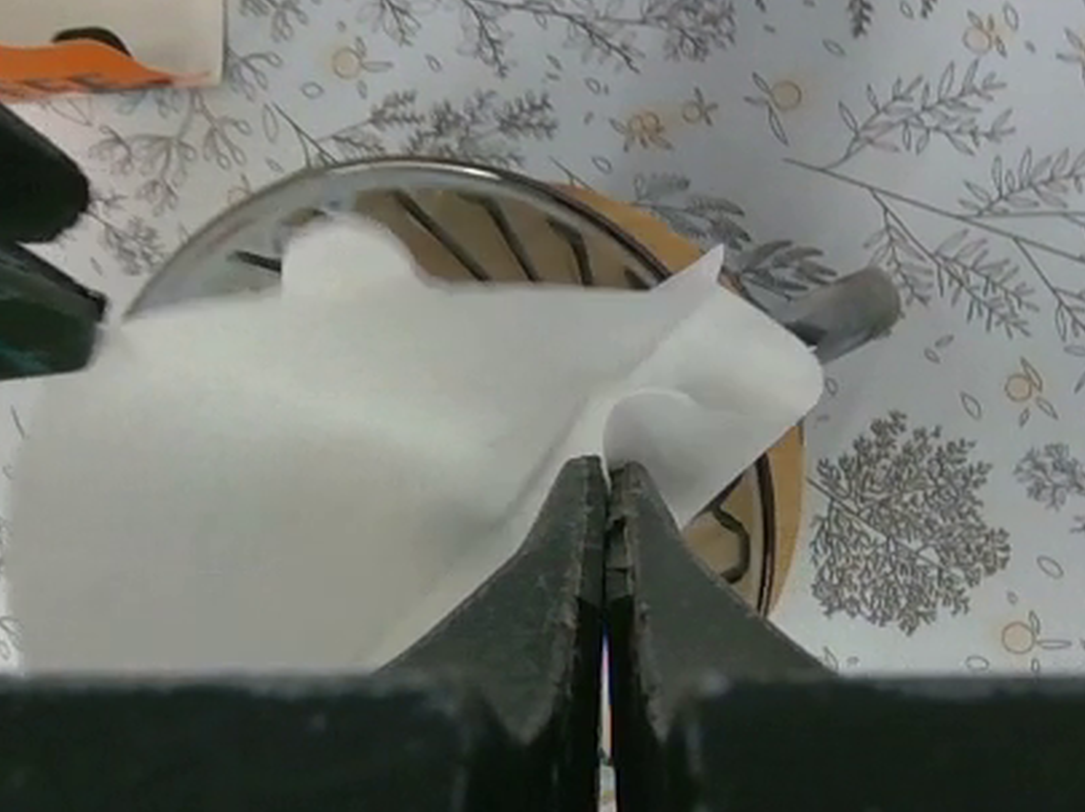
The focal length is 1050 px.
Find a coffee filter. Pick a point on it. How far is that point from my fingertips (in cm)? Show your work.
Where the fingertips would meet: pixel (604, 489), depth ≈ 14.9 cm
Coffee filter: pixel (304, 497), depth ≈ 15.4 cm
Ahead = object depth − fingertip depth = 15.4 − 14.9 = 0.5 cm
Right of the fingertips ≈ -4.4 cm
Down from the fingertips ≈ 0.2 cm
Distance = √(ahead² + right² + down²) = √(0.5² + (-4.4)² + 0.2²) = 4.4 cm
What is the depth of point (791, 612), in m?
0.311
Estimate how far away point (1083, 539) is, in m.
0.299
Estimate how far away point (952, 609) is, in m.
0.304
